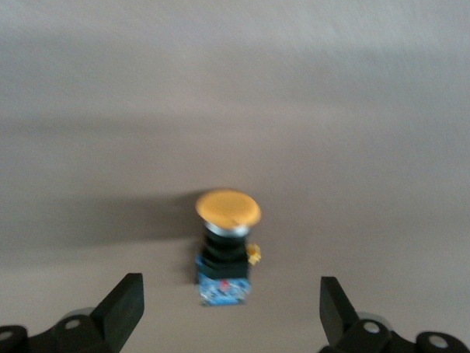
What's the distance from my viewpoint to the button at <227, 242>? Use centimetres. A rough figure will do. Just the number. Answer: 19
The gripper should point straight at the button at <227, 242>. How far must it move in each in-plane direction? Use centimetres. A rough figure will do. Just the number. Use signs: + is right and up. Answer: [+0, +2]
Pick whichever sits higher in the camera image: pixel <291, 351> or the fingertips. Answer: the fingertips
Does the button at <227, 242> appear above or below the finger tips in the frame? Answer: above
